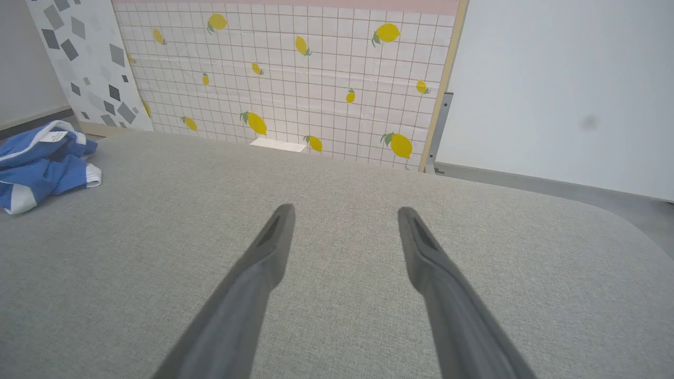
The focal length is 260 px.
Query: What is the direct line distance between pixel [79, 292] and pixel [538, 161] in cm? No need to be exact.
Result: 136 cm
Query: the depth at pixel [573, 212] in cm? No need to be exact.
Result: 41 cm
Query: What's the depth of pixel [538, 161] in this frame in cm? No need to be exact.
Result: 105 cm
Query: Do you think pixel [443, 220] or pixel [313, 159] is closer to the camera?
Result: pixel [443, 220]
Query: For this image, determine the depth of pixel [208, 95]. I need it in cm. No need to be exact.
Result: 106 cm
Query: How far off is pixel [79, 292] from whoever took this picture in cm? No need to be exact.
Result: 25 cm
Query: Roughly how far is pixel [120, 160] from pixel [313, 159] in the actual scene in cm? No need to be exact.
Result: 35 cm
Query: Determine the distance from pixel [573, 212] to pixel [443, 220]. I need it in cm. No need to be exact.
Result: 24 cm
